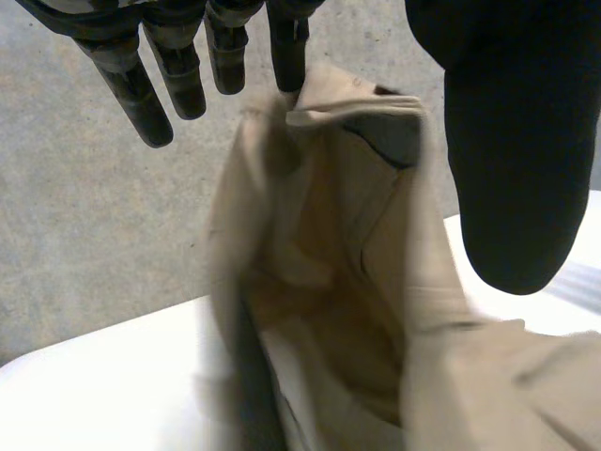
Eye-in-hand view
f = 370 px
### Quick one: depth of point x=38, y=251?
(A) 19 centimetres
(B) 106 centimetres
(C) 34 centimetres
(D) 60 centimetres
(D) 60 centimetres

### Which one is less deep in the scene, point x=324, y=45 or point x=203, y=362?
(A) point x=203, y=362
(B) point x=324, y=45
(A) point x=203, y=362

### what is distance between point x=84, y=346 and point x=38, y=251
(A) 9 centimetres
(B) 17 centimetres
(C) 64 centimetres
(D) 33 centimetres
(B) 17 centimetres

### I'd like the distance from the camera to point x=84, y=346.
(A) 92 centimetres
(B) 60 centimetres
(B) 60 centimetres

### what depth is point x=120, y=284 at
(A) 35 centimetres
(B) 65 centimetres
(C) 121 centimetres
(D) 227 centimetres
(B) 65 centimetres

